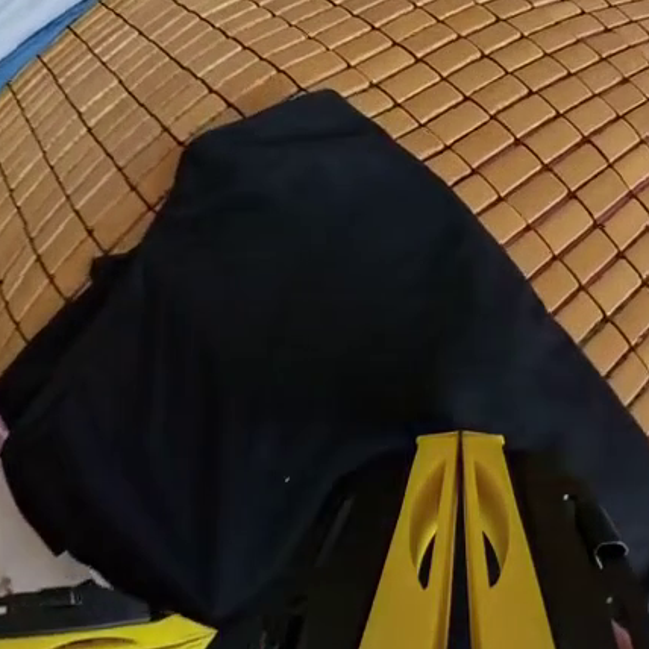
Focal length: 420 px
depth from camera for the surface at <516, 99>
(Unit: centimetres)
20.8 cm
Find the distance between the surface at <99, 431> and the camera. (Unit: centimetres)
19.9 cm
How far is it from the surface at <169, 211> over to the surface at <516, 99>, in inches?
7.5 in
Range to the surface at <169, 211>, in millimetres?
219 mm
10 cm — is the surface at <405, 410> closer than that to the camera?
no
